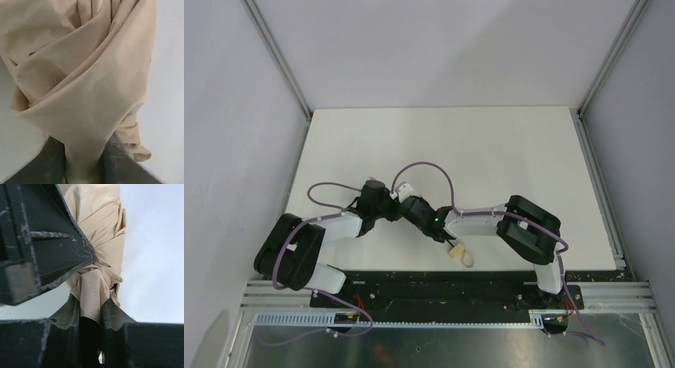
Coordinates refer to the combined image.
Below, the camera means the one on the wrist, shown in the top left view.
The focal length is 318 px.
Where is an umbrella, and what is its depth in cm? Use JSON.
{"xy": [69, 25], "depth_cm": 10.6}
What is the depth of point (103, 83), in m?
0.107
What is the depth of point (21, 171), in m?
0.097
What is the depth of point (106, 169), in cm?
9.9
